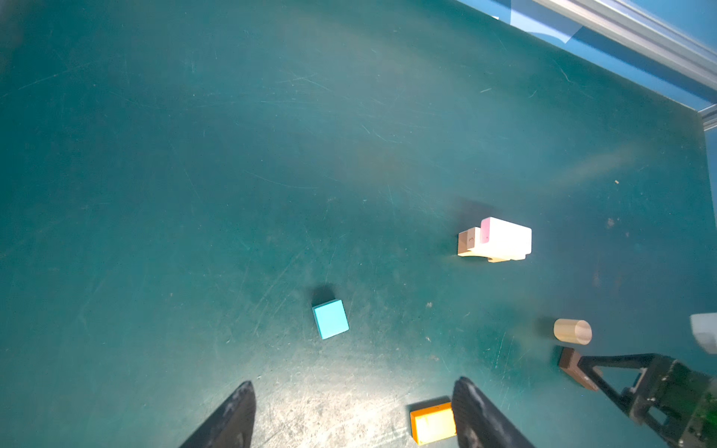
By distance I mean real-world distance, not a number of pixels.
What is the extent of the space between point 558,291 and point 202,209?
1.620 feet

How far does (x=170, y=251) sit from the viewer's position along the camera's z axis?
254mm

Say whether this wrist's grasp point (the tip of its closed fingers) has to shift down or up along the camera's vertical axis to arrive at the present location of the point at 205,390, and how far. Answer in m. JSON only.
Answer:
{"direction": "down", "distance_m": 0.080}

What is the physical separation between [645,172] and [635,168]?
24 mm

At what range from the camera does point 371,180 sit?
32.1 centimetres

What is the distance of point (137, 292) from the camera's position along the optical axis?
0.797 ft

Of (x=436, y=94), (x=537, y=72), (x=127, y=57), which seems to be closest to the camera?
(x=127, y=57)

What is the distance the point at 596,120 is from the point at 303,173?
53.6 cm

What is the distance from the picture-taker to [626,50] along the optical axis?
0.443m

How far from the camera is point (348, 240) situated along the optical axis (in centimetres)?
30.3

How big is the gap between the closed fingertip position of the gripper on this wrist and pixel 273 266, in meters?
0.205

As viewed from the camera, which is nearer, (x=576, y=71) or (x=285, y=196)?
(x=285, y=196)

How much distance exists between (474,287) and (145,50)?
1.540 ft

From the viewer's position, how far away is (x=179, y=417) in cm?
23.8

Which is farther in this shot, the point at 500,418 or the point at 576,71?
the point at 576,71

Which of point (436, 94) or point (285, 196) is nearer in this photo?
point (285, 196)

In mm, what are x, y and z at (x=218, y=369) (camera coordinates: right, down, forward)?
(-135, 114, 251)

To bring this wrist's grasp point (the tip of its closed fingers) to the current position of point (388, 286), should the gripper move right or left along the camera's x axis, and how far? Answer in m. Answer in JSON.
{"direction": "right", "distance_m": 0.044}

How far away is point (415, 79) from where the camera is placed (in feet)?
1.182

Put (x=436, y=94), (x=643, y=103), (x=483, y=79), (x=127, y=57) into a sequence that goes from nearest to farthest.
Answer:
(x=127, y=57)
(x=436, y=94)
(x=483, y=79)
(x=643, y=103)

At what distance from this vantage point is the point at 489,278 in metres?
0.348

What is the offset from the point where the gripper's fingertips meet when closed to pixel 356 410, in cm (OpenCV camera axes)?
(0.5, 11.8, 18.5)

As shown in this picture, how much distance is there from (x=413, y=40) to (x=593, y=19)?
262mm

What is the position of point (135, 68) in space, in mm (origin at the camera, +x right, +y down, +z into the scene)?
(-233, -180, 269)

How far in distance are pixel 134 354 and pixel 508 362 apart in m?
0.432

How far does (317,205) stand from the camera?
0.980 ft

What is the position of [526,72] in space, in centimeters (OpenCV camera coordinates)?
(29.1, -27.3, 42.0)
